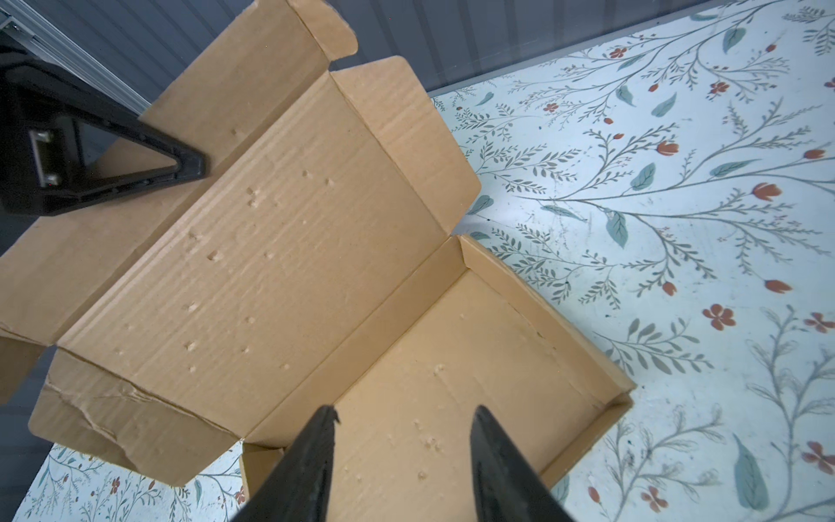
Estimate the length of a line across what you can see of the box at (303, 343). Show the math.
Actual size ~ 38.9 cm
Edges: (167, 482), (473, 172)
Size in the image = sqrt((473 - 167)**2 + (482 - 172)**2) = 436 px
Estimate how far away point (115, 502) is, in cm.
38.9
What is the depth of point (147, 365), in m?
0.225
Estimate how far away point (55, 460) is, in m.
0.490
